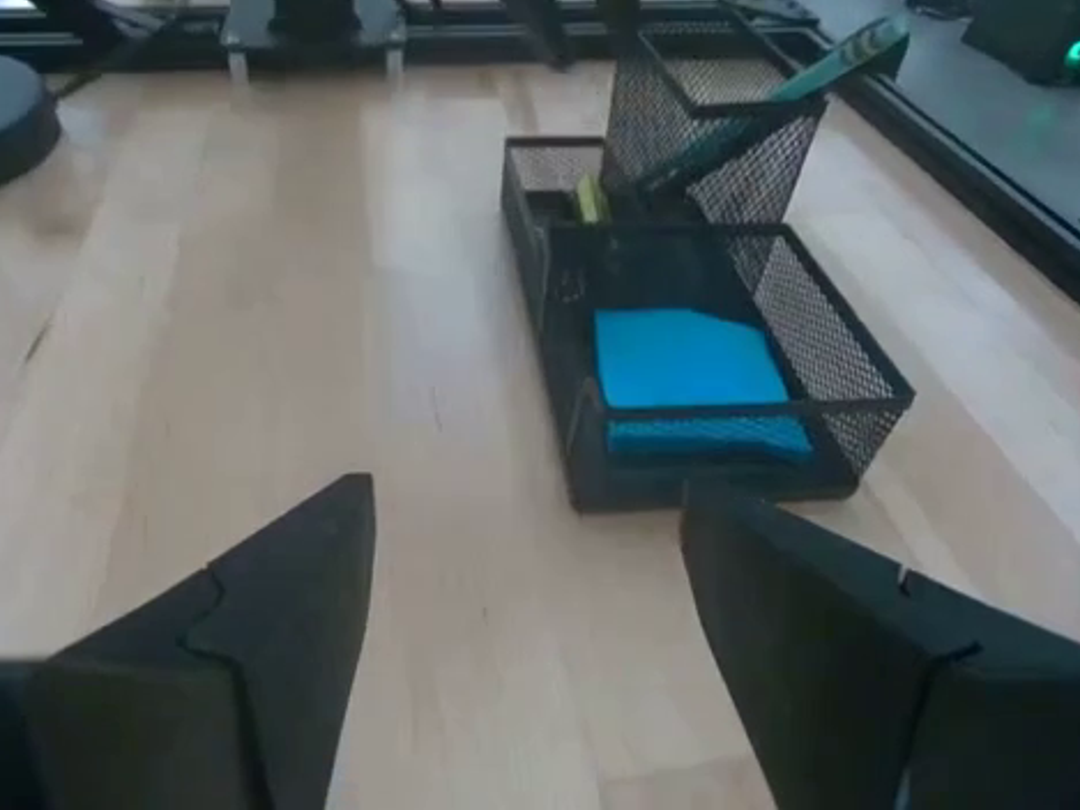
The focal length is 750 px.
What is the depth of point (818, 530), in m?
0.086
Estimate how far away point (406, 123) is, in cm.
47.8
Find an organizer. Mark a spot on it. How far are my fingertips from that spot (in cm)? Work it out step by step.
Where the fingertips would meet: at (539, 521), depth: about 10.9 cm
Organizer: at (788, 445), depth: about 25.4 cm
Ahead = object depth - fingertip depth = 25.4 - 10.9 = 14.5 cm
Right of the fingertips: about 10.0 cm
Down from the fingertips: about -0.1 cm
Total distance = sqrt(ahead^2 + right^2 + down^2) = sqrt(14.5^2 + 10.0^2 + (-0.1)^2) = 17.6 cm
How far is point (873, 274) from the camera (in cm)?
37.2
